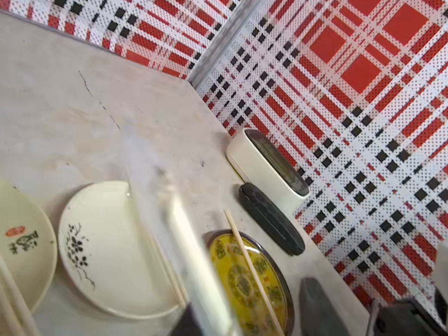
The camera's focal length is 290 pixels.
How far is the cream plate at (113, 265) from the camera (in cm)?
26.9
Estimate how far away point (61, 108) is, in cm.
38.0
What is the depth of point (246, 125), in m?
0.82
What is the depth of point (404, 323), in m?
0.17
